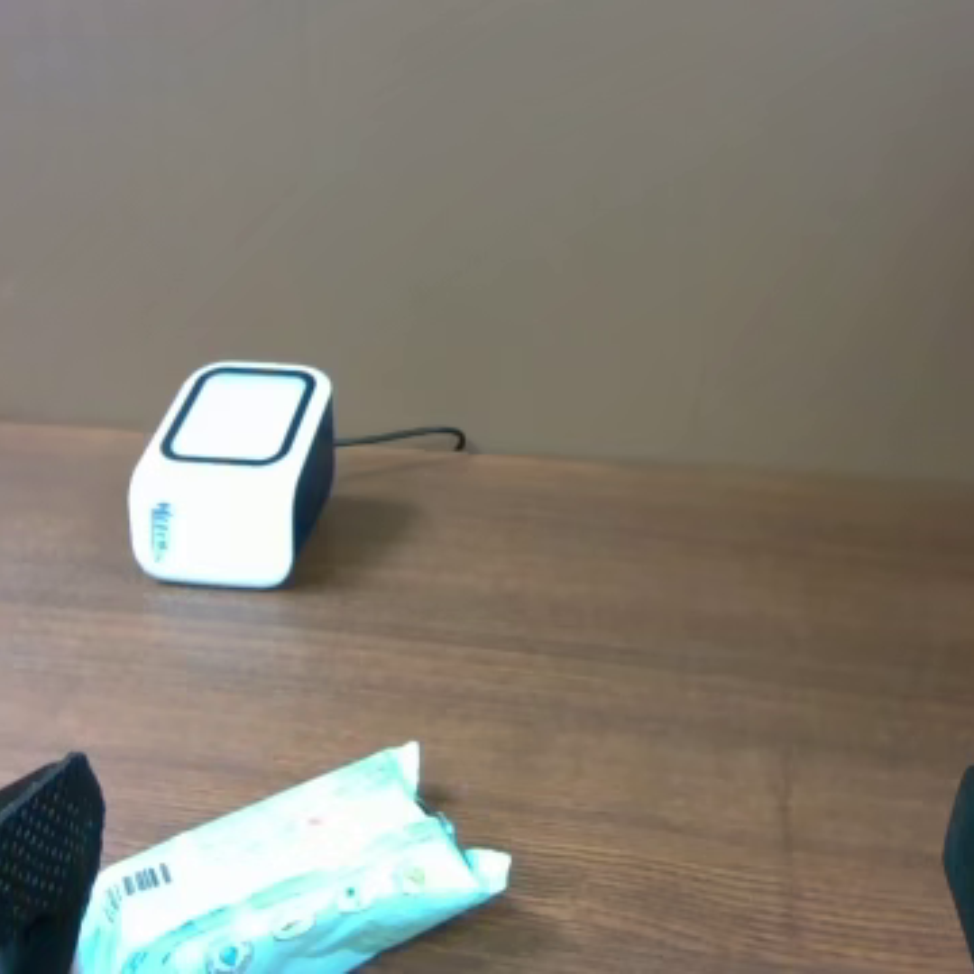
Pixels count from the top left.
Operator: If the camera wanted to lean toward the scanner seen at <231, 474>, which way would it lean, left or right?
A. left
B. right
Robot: A.
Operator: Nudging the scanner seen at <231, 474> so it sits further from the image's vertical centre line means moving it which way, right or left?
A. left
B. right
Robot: A.
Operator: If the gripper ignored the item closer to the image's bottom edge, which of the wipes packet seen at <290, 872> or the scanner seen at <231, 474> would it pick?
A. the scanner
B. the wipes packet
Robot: A.
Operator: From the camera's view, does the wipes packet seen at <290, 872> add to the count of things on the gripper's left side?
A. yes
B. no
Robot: A.
